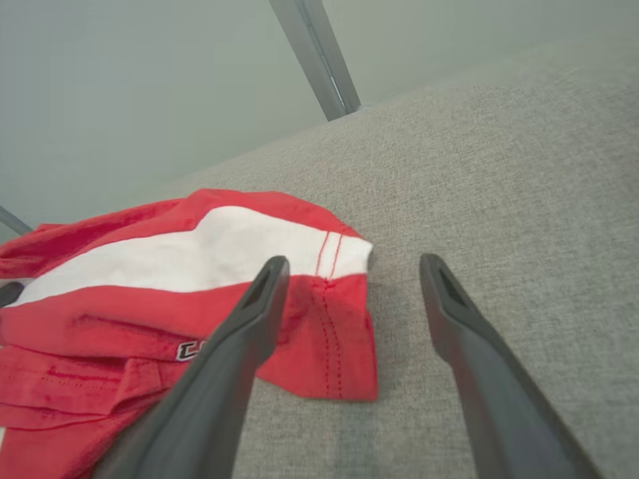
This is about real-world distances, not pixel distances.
Input: How distant is the spot at (315, 443) from the spot at (83, 130)? Reply in plain English.
Output: It's about 79.7 centimetres.
Input: The spot at (83, 130): more than 50 centimetres from the lens or not?
Output: yes
Input: Tell me how far it is between the spot at (78, 201) and the spot at (115, 398). Reply in plain English.
Output: Just about 85.9 centimetres.
Input: By how much does the camera's distance to the spot at (494, 80) exceed its distance to the spot at (315, 443)? Reply in plain English.
Output: 8.8 centimetres, approximately.
Input: The spot at (78, 201) is how far from the camera? Reply in plain English.
Output: About 82.6 centimetres from the camera.
Input: quick q: the spot at (474, 16) under 28 centimetres from the cam?
Output: no
Input: What depth would a depth sensor at the camera report for the spot at (115, 398)? Reply in plain English.
Output: I'd say 14.3 centimetres.
Input: Length of the straight line joining the spot at (16, 155) and the spot at (474, 16)? Reply in plain English.
Output: I'd say 95.3 centimetres.
